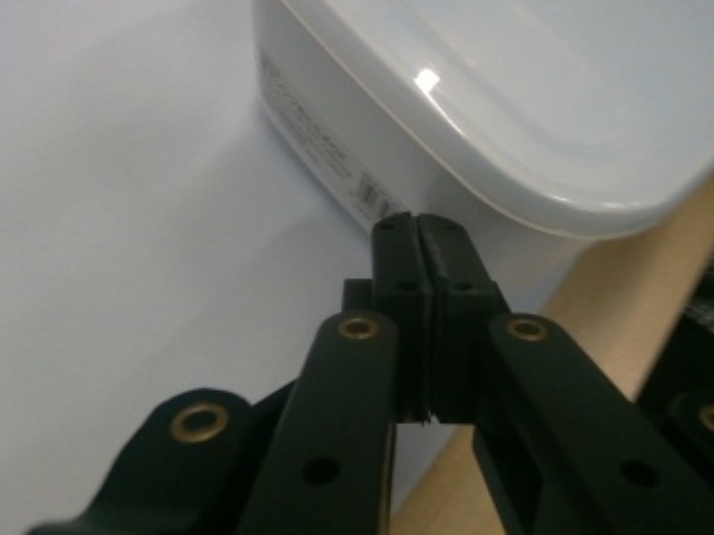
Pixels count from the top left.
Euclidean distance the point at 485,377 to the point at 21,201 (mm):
125
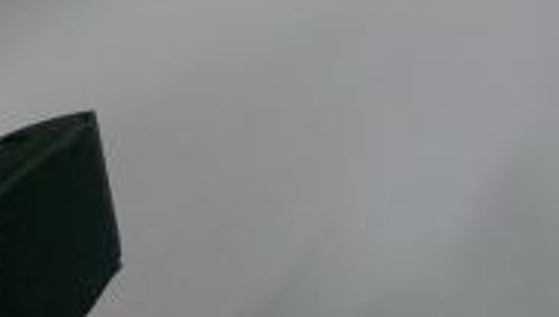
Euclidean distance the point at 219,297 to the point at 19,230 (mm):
68
